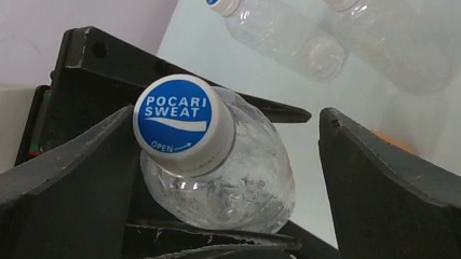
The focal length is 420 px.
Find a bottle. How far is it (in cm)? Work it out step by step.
Position in the image: (261, 22)
Edges: (260, 53), (288, 6)
Apparent span = √((288 - 260)² + (53 - 6)²) = 55 px
Real span ≈ 6.1 cm
Depth = focal length · real span / apparent span = 420 · 6.1 / 55 = 46.6 cm
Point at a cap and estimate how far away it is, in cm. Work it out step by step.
Position in the image: (185, 127)
Edges: (147, 87), (222, 162)
Apparent span = √((222 - 147)² + (162 - 87)²) = 106 px
Real span ≈ 3.5 cm
Depth = focal length · real span / apparent span = 420 · 3.5 / 106 = 13.9 cm
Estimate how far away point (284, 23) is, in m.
0.46
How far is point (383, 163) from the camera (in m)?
0.09
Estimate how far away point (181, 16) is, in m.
0.84
